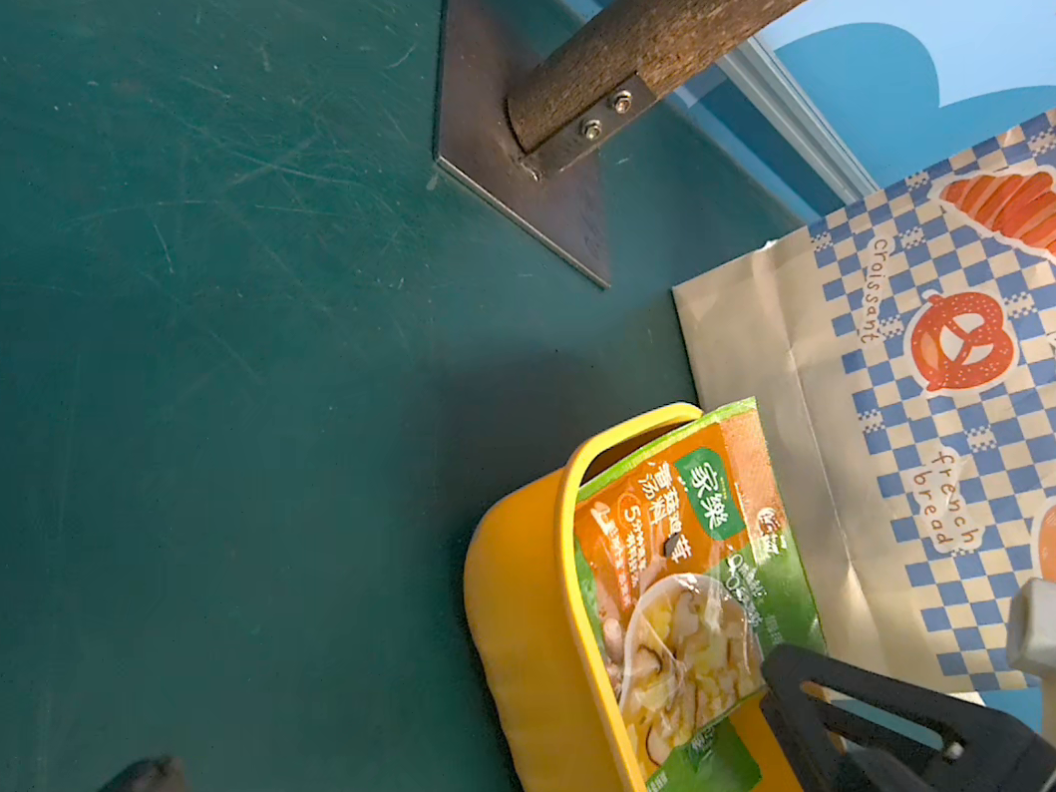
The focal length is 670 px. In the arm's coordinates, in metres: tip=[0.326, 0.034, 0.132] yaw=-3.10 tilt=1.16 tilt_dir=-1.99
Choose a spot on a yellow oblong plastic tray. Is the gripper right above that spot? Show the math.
Yellow oblong plastic tray: pixel (576, 767)
Where the gripper would land: (178, 760)
Offset right in the image ≈ 0.104 m
Offset up in the image ≈ -0.002 m
Image right, in the arm's axes = (cos(yaw), sin(yaw)) = (cos(-3.10), sin(-3.10)) = (-0.999, -0.042)
Image up, in the arm's axes = (-sin(yaw), cos(yaw)) = (0.042, -0.999)
Move = offset right × image right + offset up × image up = 0.104 × (-0.999, -0.042) + (-0.002) × (0.042, -0.999) = (-0.104, -0.002) m
Goal = tip + move = (0.326, 0.034) + (-0.104, -0.002) = (0.222, 0.032) m
Length of the move = √((-0.104)² + (-0.002)²) = 0.104 m
Lined up (within 0.02 m)? 0.104 ≥ 0.02, so no
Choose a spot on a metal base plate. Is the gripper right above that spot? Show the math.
Metal base plate: pixel (557, 205)
Where the gripper would land: (178, 760)
Offset right in the image ≈ 0.147 m
Offset up in the image ≈ 0.257 m
Image right, in the arm's axes = (cos(yaw), sin(yaw)) = (cos(-3.10), sin(-3.10)) = (-0.999, -0.042)
Image up, in the arm's axes = (-sin(yaw), cos(yaw)) = (0.042, -0.999)
Move = offset right × image right + offset up × image up = 0.147 × (-0.999, -0.042) + 0.257 × (0.042, -0.999) = (-0.136, -0.263) m
Goal = tip + move = (0.326, 0.034) + (-0.136, -0.263) = (0.190, -0.229) m
Length of the move = √((-0.136)² + (-0.263)²) = 0.296 m
Lined up (within 0.02 m)? 0.296 ≥ 0.02, so no
